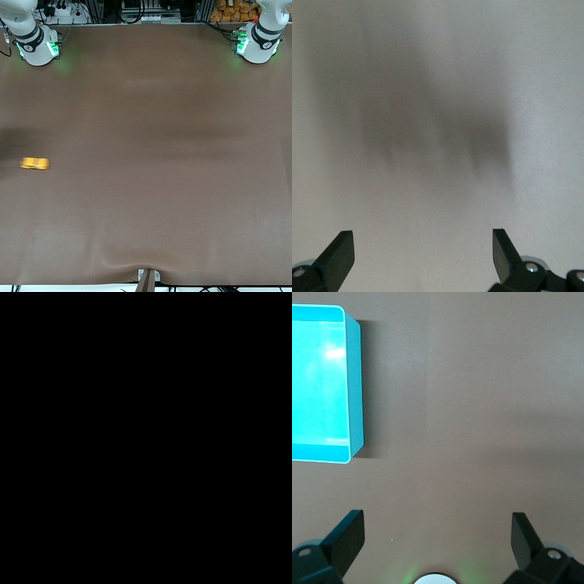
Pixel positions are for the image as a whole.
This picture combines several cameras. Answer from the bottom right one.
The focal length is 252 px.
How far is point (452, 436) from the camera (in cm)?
62.7
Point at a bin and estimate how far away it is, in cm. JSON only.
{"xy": [355, 389], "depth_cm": 57.6}
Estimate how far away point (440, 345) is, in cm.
58.4
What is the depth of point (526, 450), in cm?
62.9
